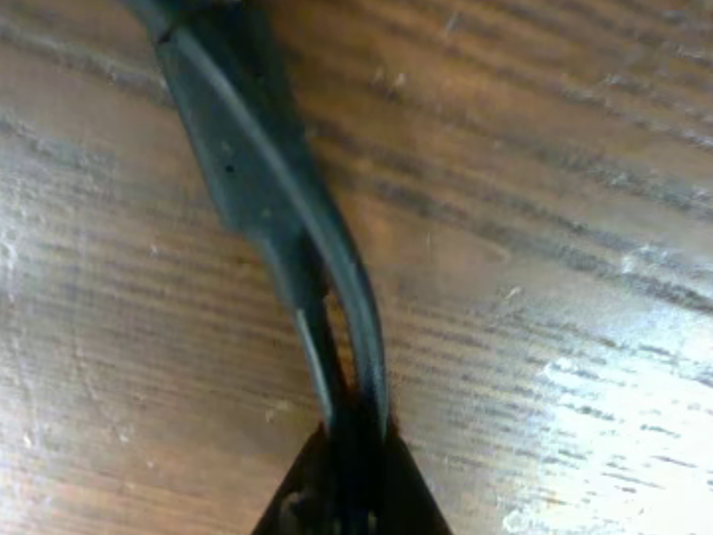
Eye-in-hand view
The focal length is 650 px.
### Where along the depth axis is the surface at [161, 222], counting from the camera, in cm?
~8.1 centimeters

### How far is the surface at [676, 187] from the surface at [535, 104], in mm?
~21 millimeters

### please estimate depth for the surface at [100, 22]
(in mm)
~70 millimeters

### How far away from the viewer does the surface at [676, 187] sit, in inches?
~3.0 inches

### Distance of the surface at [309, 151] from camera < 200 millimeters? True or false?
true

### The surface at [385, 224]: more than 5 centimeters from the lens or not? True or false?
true

